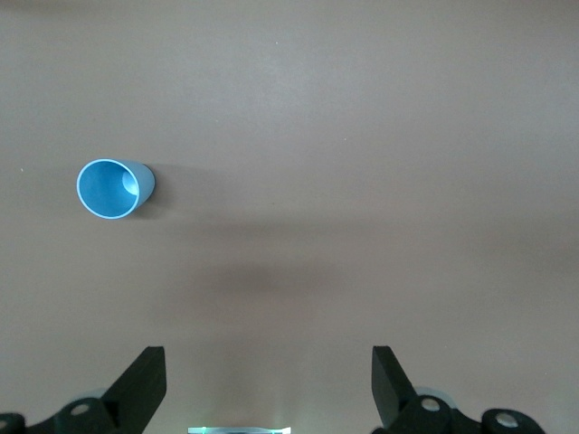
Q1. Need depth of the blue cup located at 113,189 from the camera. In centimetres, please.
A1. 52.3 centimetres.

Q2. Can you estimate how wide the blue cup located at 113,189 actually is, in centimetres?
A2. 10.7 centimetres.

